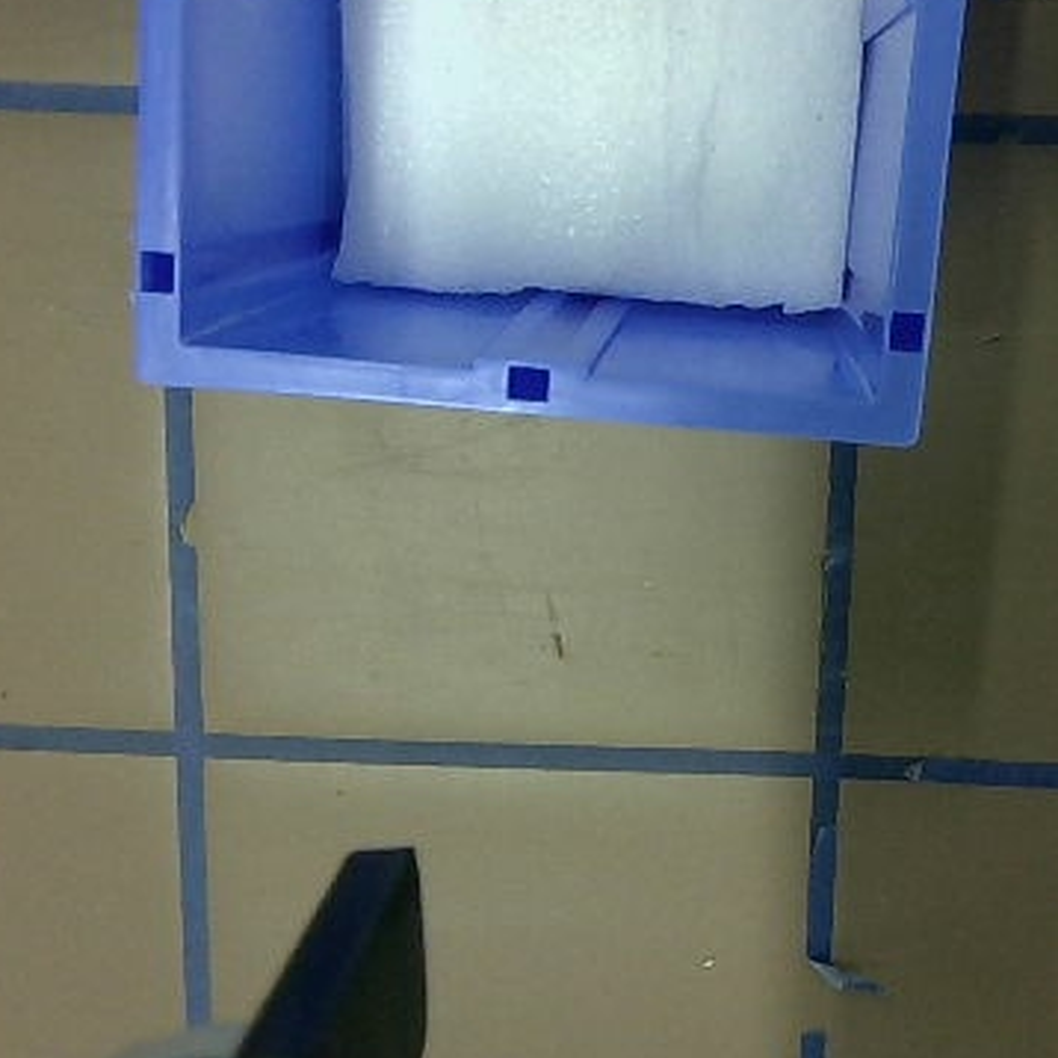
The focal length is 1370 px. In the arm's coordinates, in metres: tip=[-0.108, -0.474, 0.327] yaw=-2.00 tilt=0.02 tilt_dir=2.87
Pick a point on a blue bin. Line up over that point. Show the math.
Blue bin: pixel (246, 308)
Spot straight below the gripper: (760, 417)
Gap right in the image: about -0.147 m
Gap up in the image: about 0.052 m
Image right, in the arm's axes = (cos(yaw), sin(yaw)) = (cos(-2.00), sin(-2.00)) = (-0.416, -0.909)
Image up, in the arm's axes = (-sin(yaw), cos(yaw)) = (0.909, -0.416)
Move = gap right * image right + gap up * image up = -0.147 * (-0.416, -0.909) + 0.052 * (0.909, -0.416) = (0.108, 0.112) m
Target = tip + move = (-0.108, -0.474) + (0.108, 0.112) = (0.000, -0.362) m
Distance to move = sqrt(0.108^2 + 0.112^2) = 0.156 m
Lined up before moving (within 0.02 m)? 0.156 >= 0.02, so no
